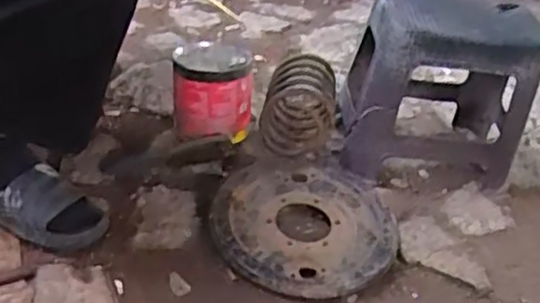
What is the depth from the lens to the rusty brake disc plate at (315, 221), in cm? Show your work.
Opposite edges: (210, 229), (398, 229)
Physical size across the view ≈ 31.8 cm
Size in the image = 398 − 210 = 188 px
Focal length ≈ 700 px
Distance from the camera = focal length × physical size / size in the image = 700 × 31.8 / 188 = 118.4 cm
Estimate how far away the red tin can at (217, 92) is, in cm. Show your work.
Opposite edges: (207, 41), (207, 137)
Physical size across the view ≈ 18.6 cm
Size in the image = 137 − 41 = 96 px
Distance from the camera = focal length × physical size / size in the image = 700 × 18.6 / 96 = 135.6 cm
